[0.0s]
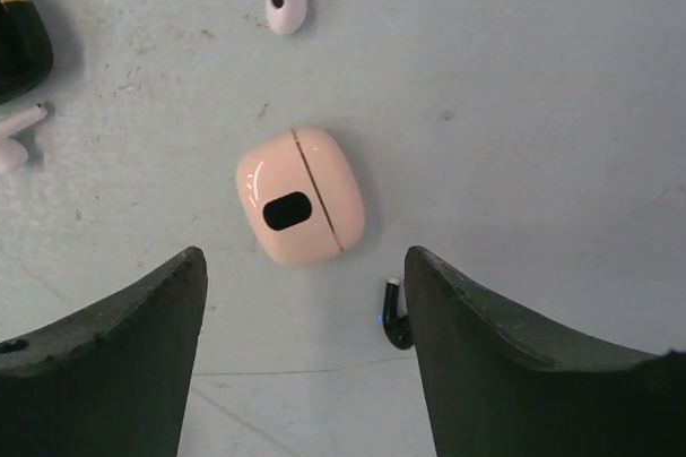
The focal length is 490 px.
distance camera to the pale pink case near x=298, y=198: 18.5 cm.
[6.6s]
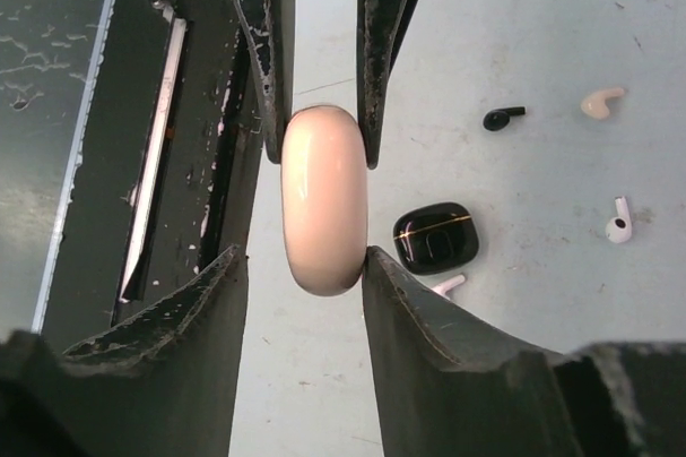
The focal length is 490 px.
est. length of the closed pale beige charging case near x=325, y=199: 5.0 cm.
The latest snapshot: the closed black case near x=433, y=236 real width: 5.2 cm.
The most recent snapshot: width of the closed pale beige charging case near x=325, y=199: 2.2 cm.
